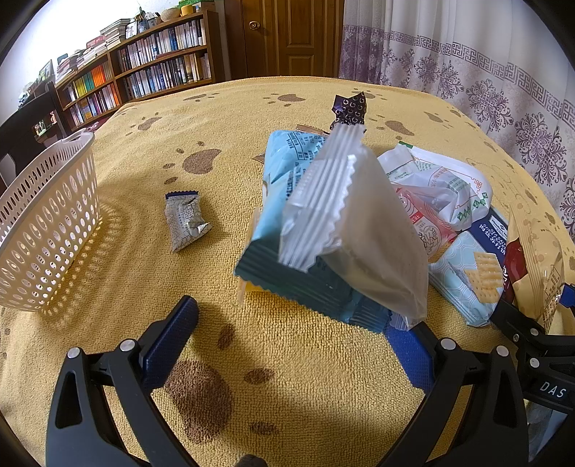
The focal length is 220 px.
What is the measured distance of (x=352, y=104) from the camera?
154mm

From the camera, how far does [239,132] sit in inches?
8.97

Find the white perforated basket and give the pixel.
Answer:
(45,230)

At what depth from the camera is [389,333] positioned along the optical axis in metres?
0.092

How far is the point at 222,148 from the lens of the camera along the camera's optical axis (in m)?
0.207

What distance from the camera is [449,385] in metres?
0.043

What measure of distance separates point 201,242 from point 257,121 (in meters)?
0.178

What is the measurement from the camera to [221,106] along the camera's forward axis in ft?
0.934

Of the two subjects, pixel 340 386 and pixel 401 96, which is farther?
pixel 401 96

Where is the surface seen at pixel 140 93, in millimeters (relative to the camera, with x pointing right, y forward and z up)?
(-1118, 1181, 1075)

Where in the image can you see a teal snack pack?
(281,201)

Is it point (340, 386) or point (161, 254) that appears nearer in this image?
point (340, 386)

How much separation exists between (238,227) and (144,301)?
0.256 ft

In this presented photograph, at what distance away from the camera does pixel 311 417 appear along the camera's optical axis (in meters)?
0.077

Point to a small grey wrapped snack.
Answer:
(185, 225)

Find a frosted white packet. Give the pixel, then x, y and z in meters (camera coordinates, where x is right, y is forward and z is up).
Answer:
[357, 234], at (0.018, 0.054, 0.000)

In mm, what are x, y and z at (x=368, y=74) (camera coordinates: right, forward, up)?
(464, 984, 918)

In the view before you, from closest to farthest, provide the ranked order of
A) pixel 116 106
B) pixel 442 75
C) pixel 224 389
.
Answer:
1. pixel 224 389
2. pixel 442 75
3. pixel 116 106

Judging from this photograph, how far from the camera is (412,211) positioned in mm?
120

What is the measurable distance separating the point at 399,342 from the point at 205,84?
1654 millimetres

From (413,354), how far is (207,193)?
0.169 metres
